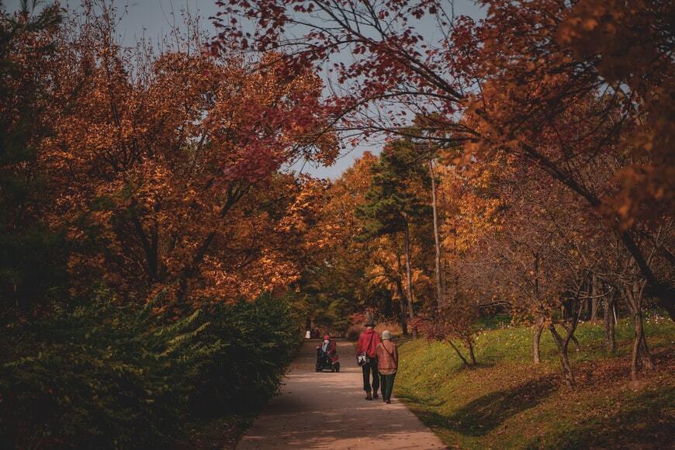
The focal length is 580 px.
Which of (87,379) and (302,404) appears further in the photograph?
(302,404)

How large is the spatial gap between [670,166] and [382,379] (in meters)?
10.8

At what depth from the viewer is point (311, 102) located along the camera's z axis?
23.3ft

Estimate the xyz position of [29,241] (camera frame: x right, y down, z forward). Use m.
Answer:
(-2.85, 0.15, 5.36)

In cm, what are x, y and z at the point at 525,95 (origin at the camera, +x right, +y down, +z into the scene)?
(203, -140, 626)

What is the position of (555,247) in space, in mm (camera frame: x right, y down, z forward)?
(4288, 434, 11375)

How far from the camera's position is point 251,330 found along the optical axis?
38.0ft

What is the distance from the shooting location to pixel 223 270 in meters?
12.3

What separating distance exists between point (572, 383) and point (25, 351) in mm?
9833

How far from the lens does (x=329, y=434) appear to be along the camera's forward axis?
949 centimetres

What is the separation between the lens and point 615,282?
1067 cm

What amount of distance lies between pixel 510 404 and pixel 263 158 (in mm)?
8172

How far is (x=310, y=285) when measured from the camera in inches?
1529

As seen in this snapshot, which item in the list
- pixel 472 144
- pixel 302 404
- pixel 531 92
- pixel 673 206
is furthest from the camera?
pixel 302 404

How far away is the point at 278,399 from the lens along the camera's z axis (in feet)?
47.0

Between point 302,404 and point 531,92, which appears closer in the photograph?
point 531,92

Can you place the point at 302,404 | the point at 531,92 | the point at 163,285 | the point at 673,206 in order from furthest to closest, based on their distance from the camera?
the point at 302,404, the point at 163,285, the point at 531,92, the point at 673,206

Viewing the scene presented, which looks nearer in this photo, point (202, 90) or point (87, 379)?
point (87, 379)

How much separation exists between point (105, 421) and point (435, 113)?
4904 millimetres

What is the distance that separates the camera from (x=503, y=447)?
29.9 feet

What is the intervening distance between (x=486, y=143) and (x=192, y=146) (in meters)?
9.70

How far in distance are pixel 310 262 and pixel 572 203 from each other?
20.5 feet

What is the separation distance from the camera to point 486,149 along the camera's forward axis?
205 inches
